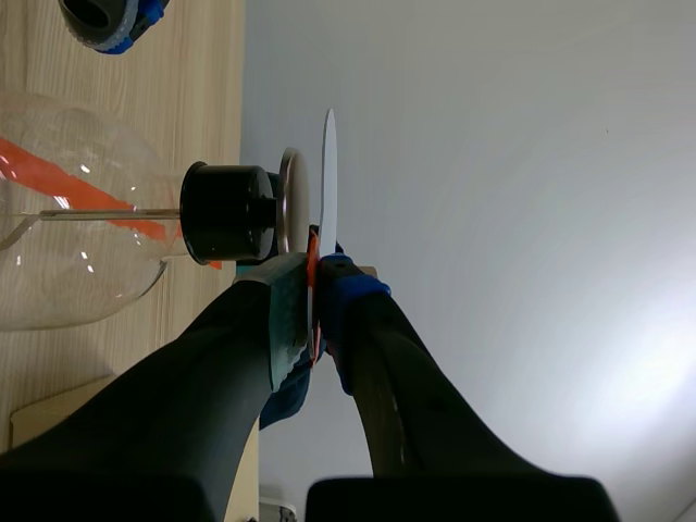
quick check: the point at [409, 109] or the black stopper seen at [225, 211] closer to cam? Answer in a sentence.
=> The black stopper seen at [225, 211] is nearer the lens.
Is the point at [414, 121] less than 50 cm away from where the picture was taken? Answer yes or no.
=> no
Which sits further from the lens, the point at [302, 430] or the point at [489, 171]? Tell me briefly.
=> Probably the point at [302, 430].
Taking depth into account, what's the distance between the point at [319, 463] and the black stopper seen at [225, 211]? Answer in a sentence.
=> It comes to 179.5 cm.
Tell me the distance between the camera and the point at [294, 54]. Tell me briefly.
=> Close to 87.3 cm.
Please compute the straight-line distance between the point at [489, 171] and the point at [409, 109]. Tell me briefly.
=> Best guess: 25.1 cm.
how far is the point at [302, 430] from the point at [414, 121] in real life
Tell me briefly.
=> About 120.9 cm.
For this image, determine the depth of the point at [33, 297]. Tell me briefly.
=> 23.4 cm or so.
